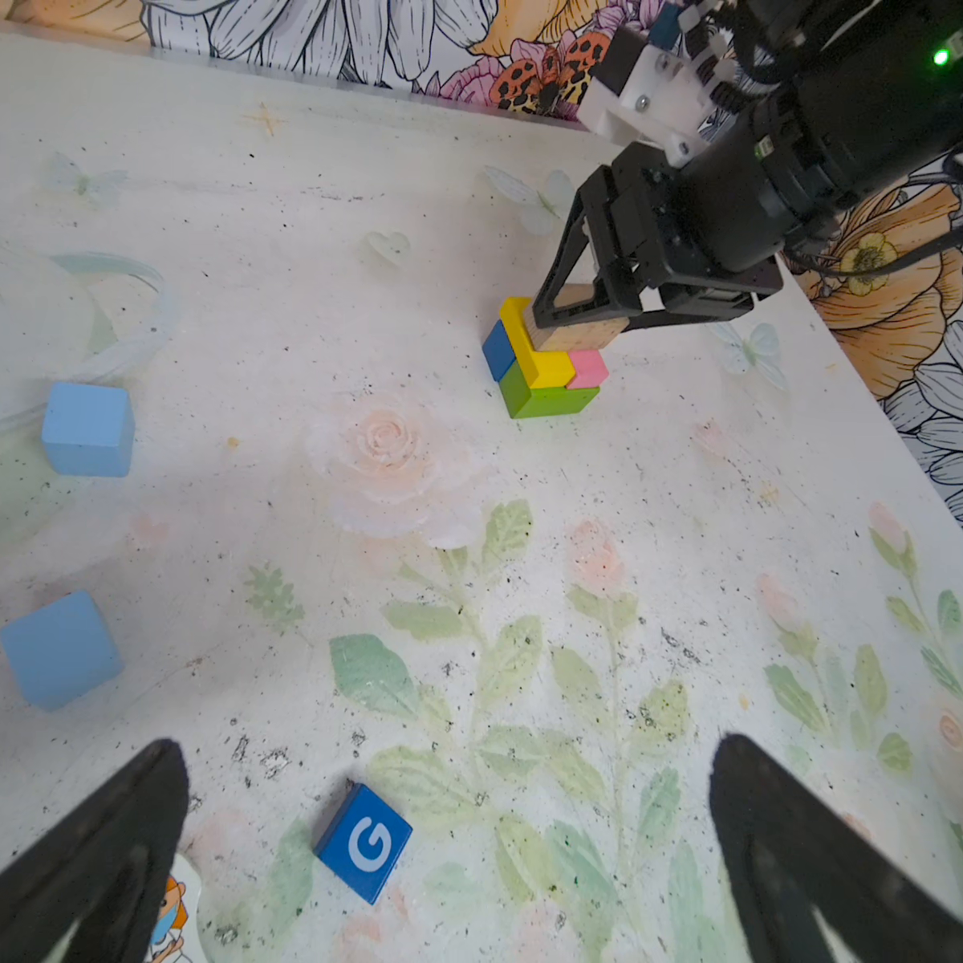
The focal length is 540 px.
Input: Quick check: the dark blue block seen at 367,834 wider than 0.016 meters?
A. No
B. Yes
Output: B
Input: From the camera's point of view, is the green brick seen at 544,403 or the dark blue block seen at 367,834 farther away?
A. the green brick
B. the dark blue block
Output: A
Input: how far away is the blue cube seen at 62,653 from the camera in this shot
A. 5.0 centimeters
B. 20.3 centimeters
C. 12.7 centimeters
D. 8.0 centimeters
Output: B
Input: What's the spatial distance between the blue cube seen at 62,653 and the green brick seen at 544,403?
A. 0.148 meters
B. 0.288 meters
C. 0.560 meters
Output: B
